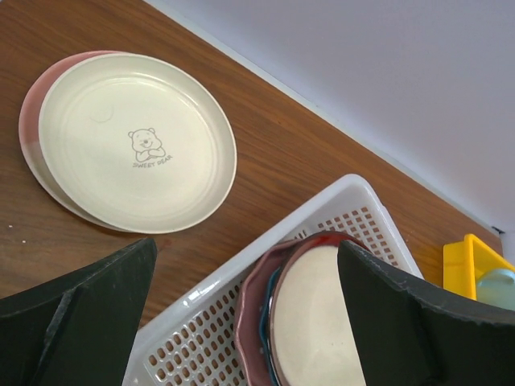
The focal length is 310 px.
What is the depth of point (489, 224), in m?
0.847
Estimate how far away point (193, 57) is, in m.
0.426
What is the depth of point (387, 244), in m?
0.402
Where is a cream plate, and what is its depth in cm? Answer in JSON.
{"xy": [138, 145], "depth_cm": 33.7}
